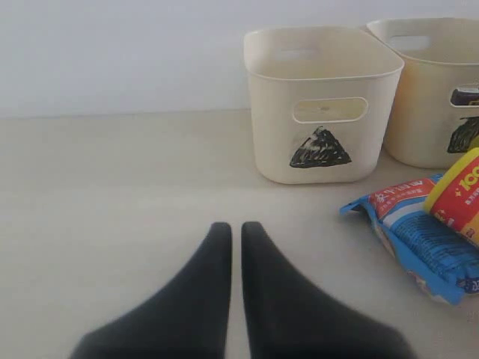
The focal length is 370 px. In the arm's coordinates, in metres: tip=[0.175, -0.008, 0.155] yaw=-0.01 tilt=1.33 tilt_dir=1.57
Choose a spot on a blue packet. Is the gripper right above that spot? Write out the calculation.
Blue packet: pixel (426, 239)
Going straight down, the gripper lands: below the image
Error right in the image ~ 0.153 m
Error up in the image ~ 0.138 m
Image right, in the arm's axes = (cos(yaw), sin(yaw)) = (cos(-0.01), sin(-0.01)) = (1.000, -0.010)
Image up, in the arm's axes = (-sin(yaw), cos(yaw)) = (0.010, 1.000)
Move = error right * image right + error up * image up = 0.153 * (1.000, -0.010) + 0.138 * (0.010, 1.000) = (0.154, 0.136) m
Goal = tip + move = (0.175, -0.008) + (0.154, 0.136) = (0.329, 0.128) m
Distance to move = sqrt(0.154**2 + 0.136**2) = 0.205 m
Lined up (within 0.02 m)? 0.205 >= 0.02, so no
